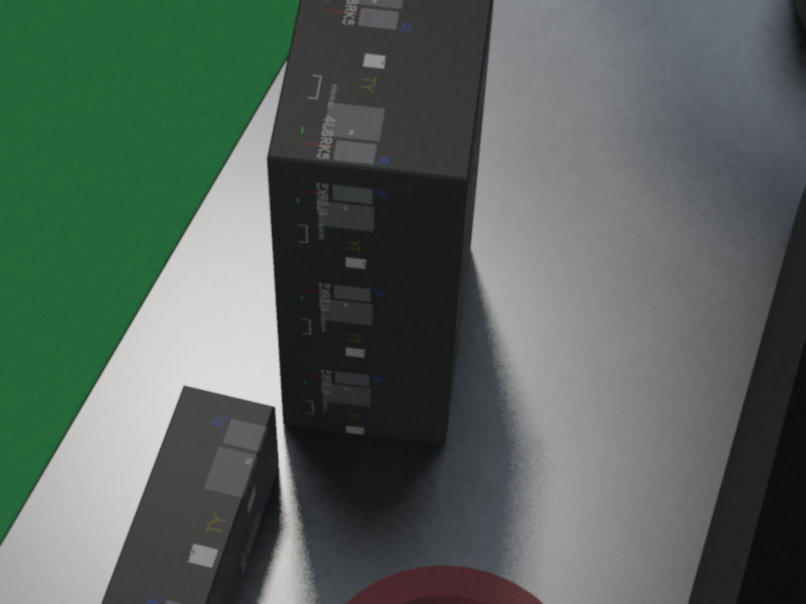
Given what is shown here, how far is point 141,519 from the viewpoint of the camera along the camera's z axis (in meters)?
0.662

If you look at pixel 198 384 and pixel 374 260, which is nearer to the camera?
pixel 374 260

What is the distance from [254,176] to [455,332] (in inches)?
6.91

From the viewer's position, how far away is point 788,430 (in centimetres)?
73.9

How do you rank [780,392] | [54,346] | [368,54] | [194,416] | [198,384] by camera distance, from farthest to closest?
[54,346]
[198,384]
[194,416]
[368,54]
[780,392]

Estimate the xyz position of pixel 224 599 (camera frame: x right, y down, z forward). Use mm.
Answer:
(-65, 108, 675)

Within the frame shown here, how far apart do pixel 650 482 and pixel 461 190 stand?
186mm

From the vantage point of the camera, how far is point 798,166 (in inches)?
32.14

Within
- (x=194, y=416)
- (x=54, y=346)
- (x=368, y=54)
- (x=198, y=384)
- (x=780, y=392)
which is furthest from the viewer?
(x=54, y=346)

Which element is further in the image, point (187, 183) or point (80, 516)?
point (187, 183)

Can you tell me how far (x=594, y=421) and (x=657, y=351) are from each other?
43 millimetres

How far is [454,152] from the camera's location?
1.960 feet

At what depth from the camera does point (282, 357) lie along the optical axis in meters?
0.695

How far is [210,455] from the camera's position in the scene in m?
0.677

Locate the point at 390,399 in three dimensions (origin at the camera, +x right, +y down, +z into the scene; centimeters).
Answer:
(-0.5, 3.7, 71.1)

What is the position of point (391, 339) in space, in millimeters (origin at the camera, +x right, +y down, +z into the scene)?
(-4, 14, 675)

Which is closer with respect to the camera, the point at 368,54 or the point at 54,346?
the point at 368,54

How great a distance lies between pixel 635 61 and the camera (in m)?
0.848

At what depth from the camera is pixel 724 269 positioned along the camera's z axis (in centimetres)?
78.5

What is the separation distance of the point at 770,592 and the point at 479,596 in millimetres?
113

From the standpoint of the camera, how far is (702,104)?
83.5cm

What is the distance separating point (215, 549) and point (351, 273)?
10.9cm

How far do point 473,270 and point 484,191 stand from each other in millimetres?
42
